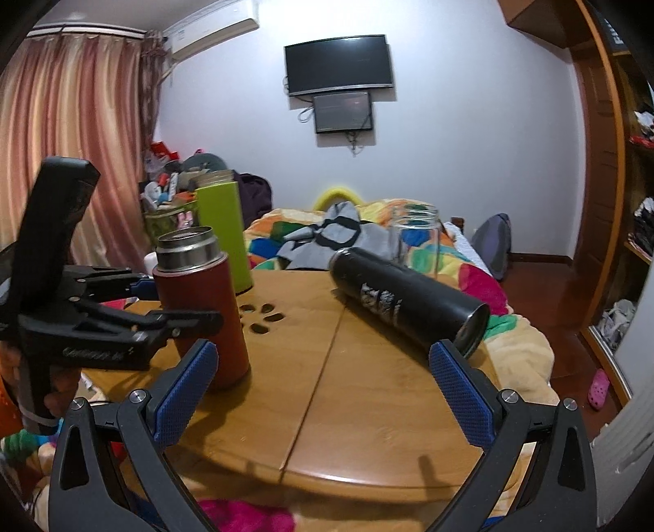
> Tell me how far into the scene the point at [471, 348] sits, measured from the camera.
Maybe 19.4 cm.
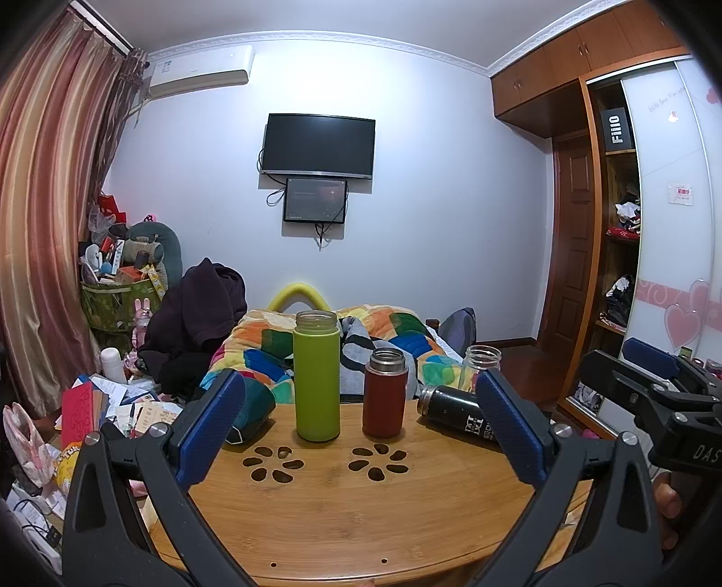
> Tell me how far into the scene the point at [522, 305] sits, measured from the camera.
Maybe 226.4 cm.
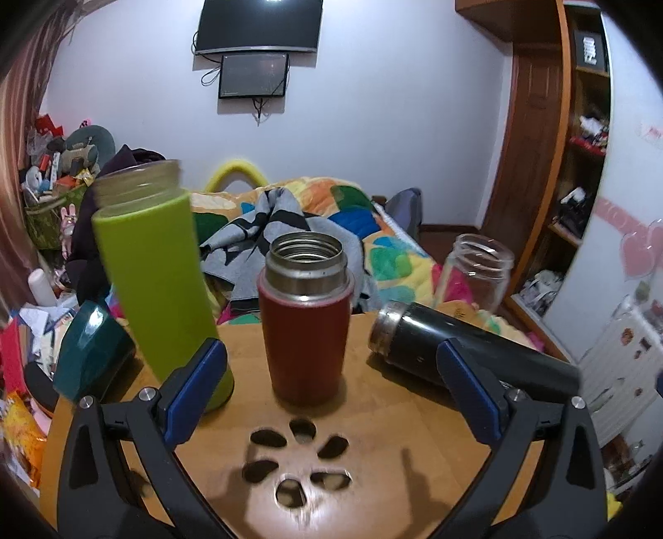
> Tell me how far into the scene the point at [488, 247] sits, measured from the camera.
Maybe 22.1 cm.
